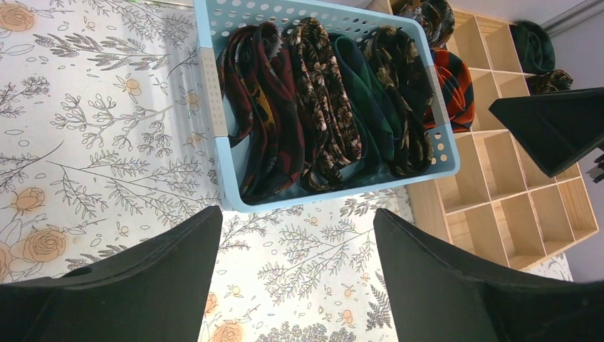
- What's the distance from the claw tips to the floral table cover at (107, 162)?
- The gap between the jaw tips and the floral table cover is about 0.221 m.
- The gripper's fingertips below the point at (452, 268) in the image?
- No.
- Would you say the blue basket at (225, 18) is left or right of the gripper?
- To reach the blue basket, the hand has to go left.
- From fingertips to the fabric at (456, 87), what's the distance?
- The Euclidean distance from the gripper fingertips to the fabric at (456, 87) is 0.423 m.
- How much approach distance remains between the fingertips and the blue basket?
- In the gripper's forward direction, the gap from the tips to the blue basket measures 0.240 m.
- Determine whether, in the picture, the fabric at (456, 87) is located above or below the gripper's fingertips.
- In the picture, the fabric at (456, 87) is above the gripper's fingertips.
